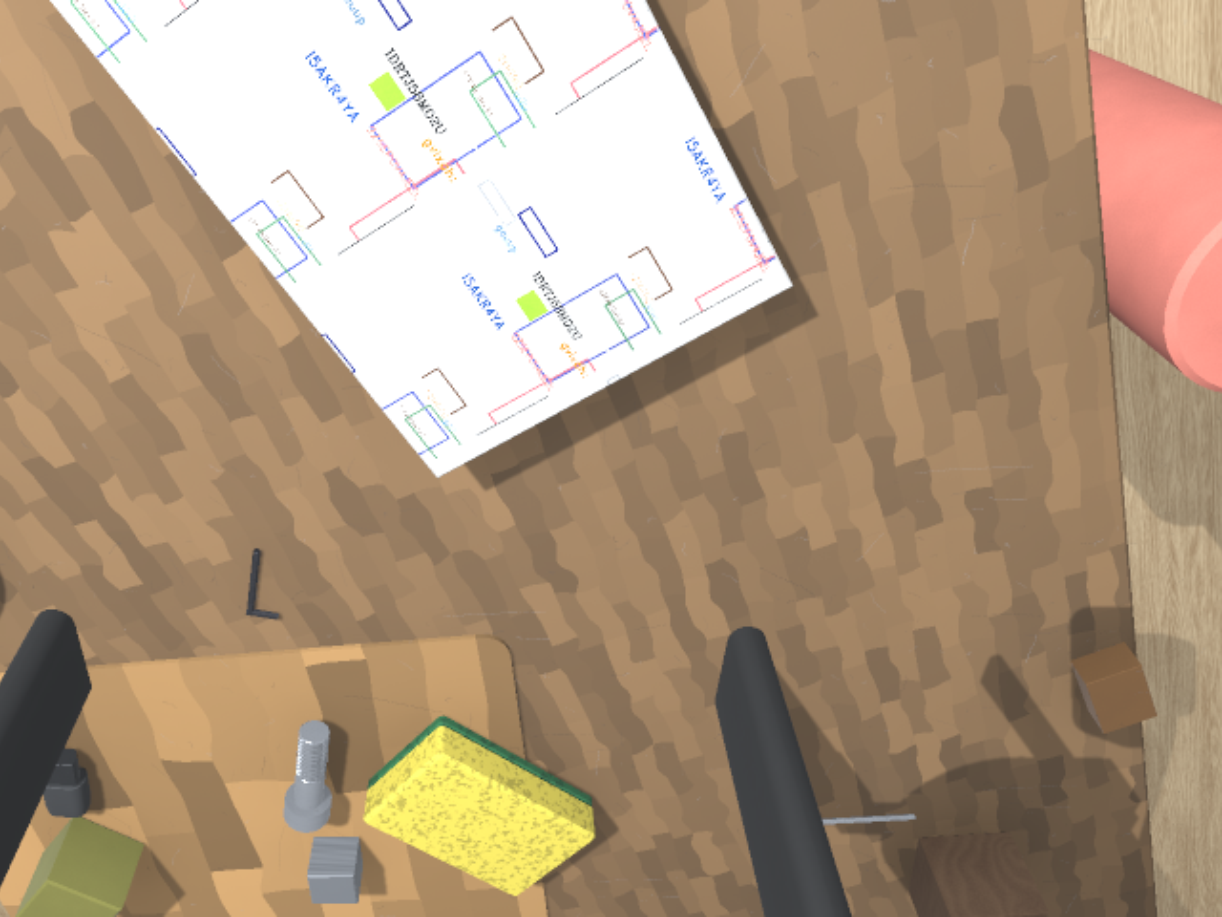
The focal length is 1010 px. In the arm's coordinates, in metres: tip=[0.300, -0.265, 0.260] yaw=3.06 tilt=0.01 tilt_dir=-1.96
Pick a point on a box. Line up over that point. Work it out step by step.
Box: at (455, 190)
Where the gripper would land: (461, 143)
Offset right in the image ≈ -0.002 m
Offset up in the image ≈ -0.016 m
Image right, in the arm's axes = (cos(yaw), sin(yaw)) = (cos(3.06), sin(3.06)) = (-0.997, 0.082)
Image up, in the arm's axes = (-sin(yaw), cos(yaw)) = (-0.082, -0.997)
Move = offset right × image right + offset up × image up = -0.002 × (-0.997, 0.082) + (-0.016) × (-0.082, -0.997) = (0.003, 0.016) m
Goal = tip + move = (0.300, -0.265) + (0.003, 0.016) = (0.303, -0.249) m
Length of the move = √(0.003² + 0.016²) = 0.016 m
Already lined up (within 0.02 m)? 0.016 < 0.02, so yes
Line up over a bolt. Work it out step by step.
Bolt: at (310, 784)
Where the gripper would land: (461, 143)
Offset right in the image ≈ -0.075 m
Offset up in the image ≈ -0.334 m
Image right, in the arm's axes = (cos(yaw), sin(yaw)) = (cos(3.06), sin(3.06)) = (-0.997, 0.082)
Image up, in the arm's axes = (-sin(yaw), cos(yaw)) = (-0.082, -0.997)
Move = offset right × image right + offset up × image up = -0.075 × (-0.997, 0.082) + (-0.334) × (-0.082, -0.997) = (0.102, 0.327) m
Goal = tip + move = (0.300, -0.265) + (0.102, 0.327) = (0.402, 0.062) m
Length of the move = √(0.102² + 0.327²) = 0.343 m
Already lined up (within 0.02 m)? 0.343 ≥ 0.02, so no
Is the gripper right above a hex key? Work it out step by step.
Hex key: at (252, 589)
Where the gripper would land: (461, 143)
Offset right in the image ≈ -0.097 m
Offset up in the image ≈ -0.220 m
Image right, in the arm's axes = (cos(yaw), sin(yaw)) = (cos(3.06), sin(3.06)) = (-0.997, 0.082)
Image up, in the arm's axes = (-sin(yaw), cos(yaw)) = (-0.082, -0.997)
Move = offset right × image right + offset up × image up = -0.097 × (-0.997, 0.082) + (-0.220) × (-0.082, -0.997) = (0.115, 0.211) m
Goal = tip + move = (0.300, -0.265) + (0.115, 0.211) = (0.415, -0.054) m
Length of the move = √(0.115² + 0.211²) = 0.240 m
Lined up (within 0.02 m)? 0.240 ≥ 0.02, so no
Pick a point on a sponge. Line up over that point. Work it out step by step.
Sponge: at (478, 807)
Where the gripper would land: (461, 143)
Offset right in the image ≈ 0.012 m
Offset up in the image ≈ -0.340 m
Image right, in the arm's axes = (cos(yaw), sin(yaw)) = (cos(3.06), sin(3.06)) = (-0.997, 0.082)
Image up, in the arm's axes = (-sin(yaw), cos(yaw)) = (-0.082, -0.997)
Move = offset right × image right + offset up × image up = 0.012 × (-0.997, 0.082) + (-0.340) × (-0.082, -0.997) = (0.016, 0.340) m
Goal = tip + move = (0.300, -0.265) + (0.016, 0.340) = (0.316, 0.075) m
Length of the move = √(0.016² + 0.340²) = 0.340 m
Already lined up (within 0.02 m)? 0.340 ≥ 0.02, so no
